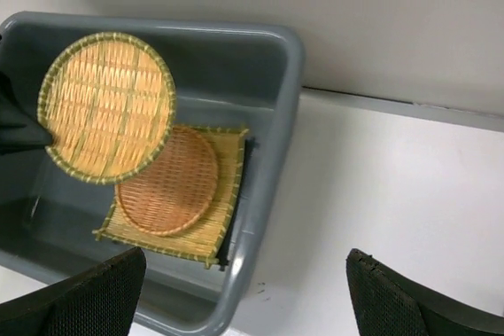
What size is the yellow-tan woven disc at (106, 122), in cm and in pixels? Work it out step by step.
True size ≈ 17.8 cm
Edge pixels: (106, 33), (106, 183)
Size in pixels = 183 - 33 = 150 px
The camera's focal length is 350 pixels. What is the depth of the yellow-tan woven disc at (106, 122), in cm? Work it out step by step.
Depth = focal length * true size / size in pixels = 350 * 17.8 / 150 = 41.5 cm
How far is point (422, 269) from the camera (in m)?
0.446
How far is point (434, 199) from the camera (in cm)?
45.9
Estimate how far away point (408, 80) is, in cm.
45.8
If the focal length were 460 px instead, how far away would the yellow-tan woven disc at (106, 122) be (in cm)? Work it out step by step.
Depth = focal length * true size / size in pixels = 460 * 17.8 / 150 = 54.6 cm
